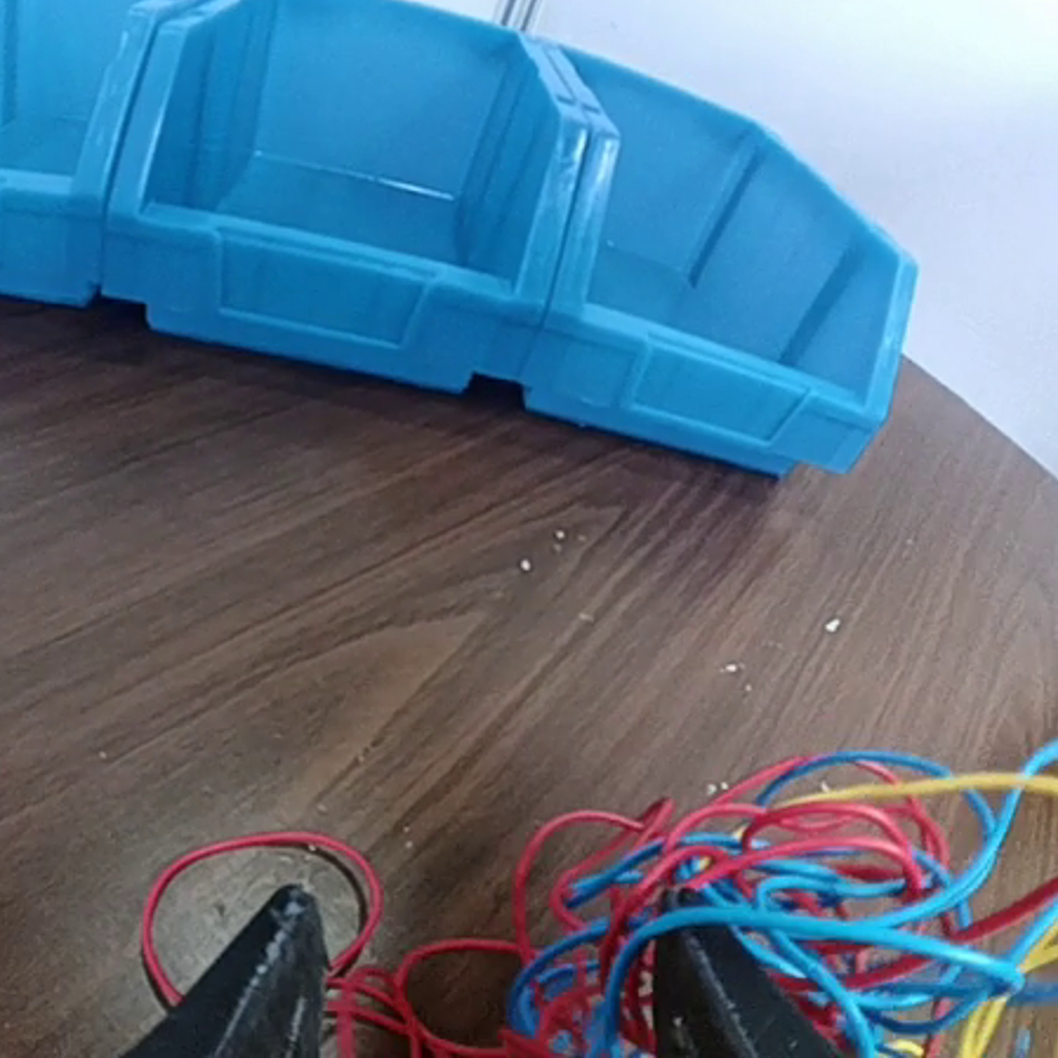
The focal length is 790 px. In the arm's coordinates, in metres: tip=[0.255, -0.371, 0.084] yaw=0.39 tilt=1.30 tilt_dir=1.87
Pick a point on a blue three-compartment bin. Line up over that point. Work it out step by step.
Blue three-compartment bin: pixel (335, 175)
Spot straight below the gripper: (381, 1032)
Gap right in the image ≈ -0.076 m
Gap up in the image ≈ 0.420 m
Image right, in the arm's axes = (cos(yaw), sin(yaw)) = (cos(0.39), sin(0.39)) = (0.925, 0.380)
Image up, in the arm's axes = (-sin(yaw), cos(yaw)) = (-0.380, 0.925)
Move = gap right · image right + gap up · image up = -0.076 · (0.925, 0.380) + 0.420 · (-0.380, 0.925) = (-0.230, 0.360) m
Target = tip + move = (0.255, -0.371) + (-0.230, 0.360) = (0.025, -0.011) m
Length of the move = √((-0.230)² + 0.360²) = 0.427 m
Lined up to begin with (within 0.02 m)? 0.427 ≥ 0.02, so no
